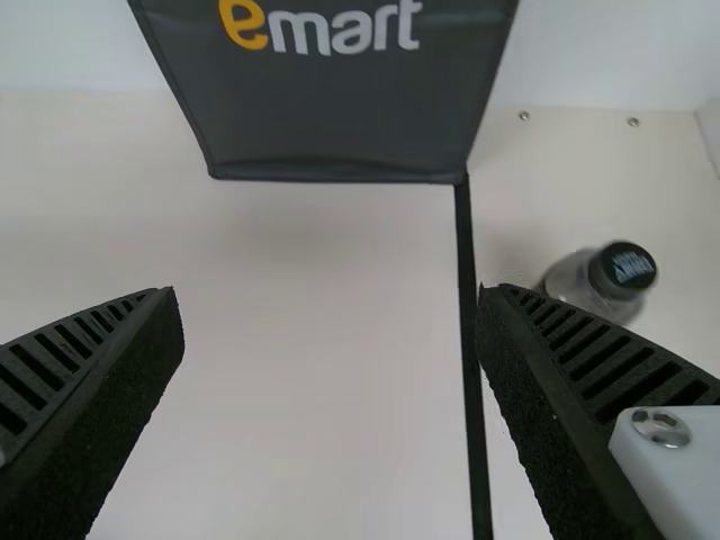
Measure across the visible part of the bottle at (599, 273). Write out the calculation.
Physical span ≈ 6.2 cm
Edges: (564, 259), (645, 292)
Span in the image = sqrt((645 - 564)^2 + (292 - 259)^2) = 87 px
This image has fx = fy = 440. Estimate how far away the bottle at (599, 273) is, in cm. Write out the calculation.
Distance = focal length * physical span / span in the image = 440 * 6.2 / 87 = 31.4 cm
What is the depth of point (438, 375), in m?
0.426
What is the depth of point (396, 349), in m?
0.436
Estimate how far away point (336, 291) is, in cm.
46.1
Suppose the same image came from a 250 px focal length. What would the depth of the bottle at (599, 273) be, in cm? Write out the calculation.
Distance = focal length * physical span / span in the image = 250 * 6.2 / 87 = 17.8 cm
